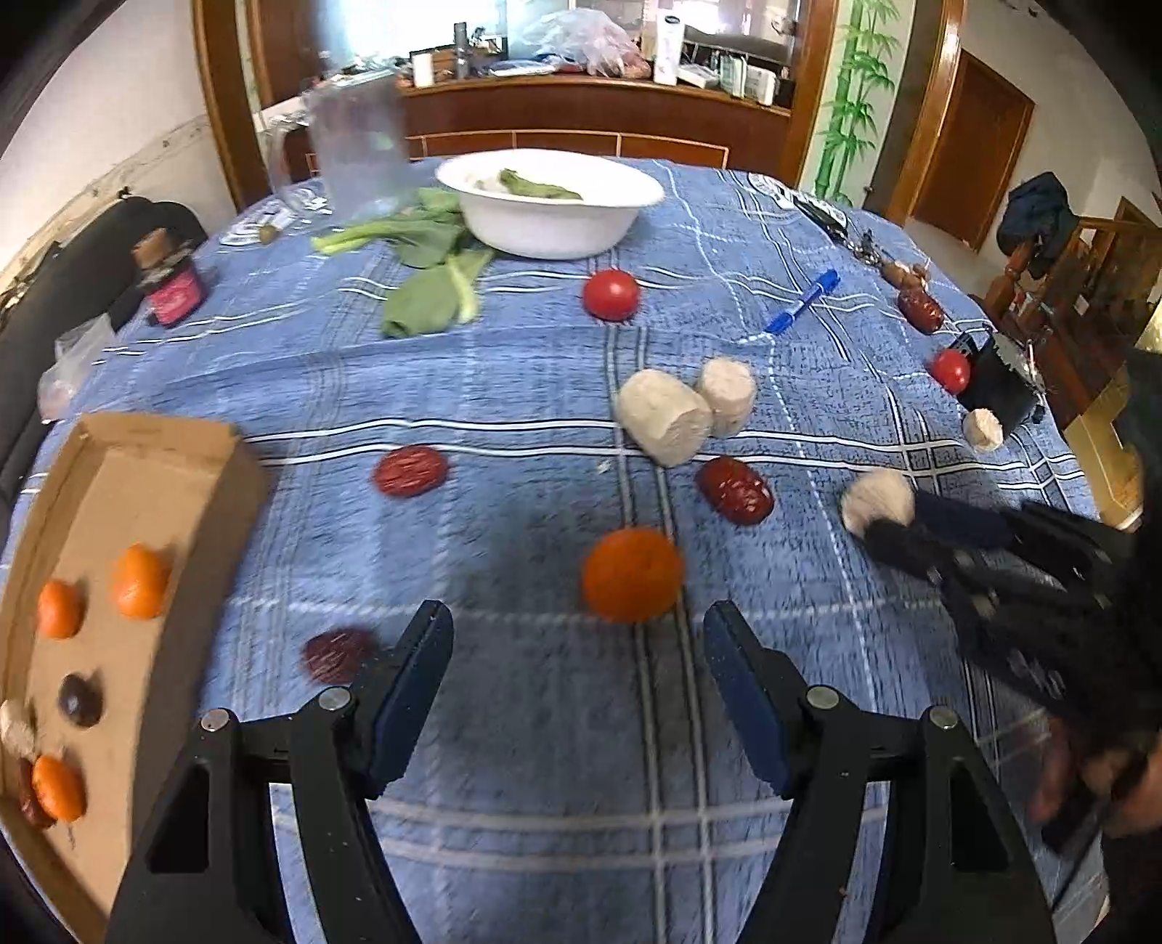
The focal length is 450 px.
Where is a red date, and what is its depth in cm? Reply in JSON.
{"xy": [732, 486], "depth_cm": 16.3}
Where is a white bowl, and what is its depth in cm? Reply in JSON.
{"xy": [534, 227], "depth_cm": 23.4}
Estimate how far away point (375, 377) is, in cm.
20.8
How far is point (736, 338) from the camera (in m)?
0.22
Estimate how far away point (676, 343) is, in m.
0.21
